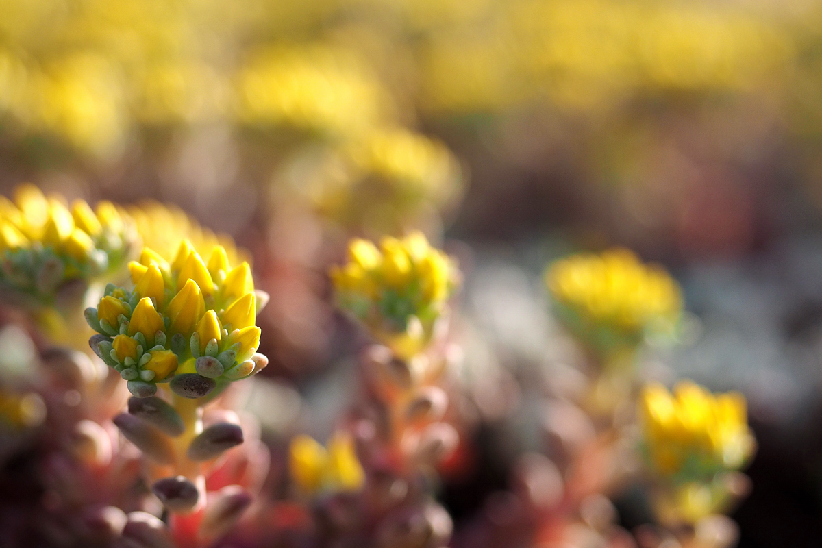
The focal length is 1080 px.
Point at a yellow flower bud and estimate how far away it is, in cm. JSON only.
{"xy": [307, 462], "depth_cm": 15.5}
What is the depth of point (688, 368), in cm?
21.7
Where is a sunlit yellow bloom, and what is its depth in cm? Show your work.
Location: (614, 293)
Endpoints: (546, 281), (681, 306)
Apparent size = √((681 − 546)² + (306 − 281)²) = 137 px
Real size ≈ 2.2 cm
Distance = focal length × real size / apparent size = 1080 × 2.2 / 137 = 17.3 cm
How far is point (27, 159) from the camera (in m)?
0.201
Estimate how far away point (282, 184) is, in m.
0.228
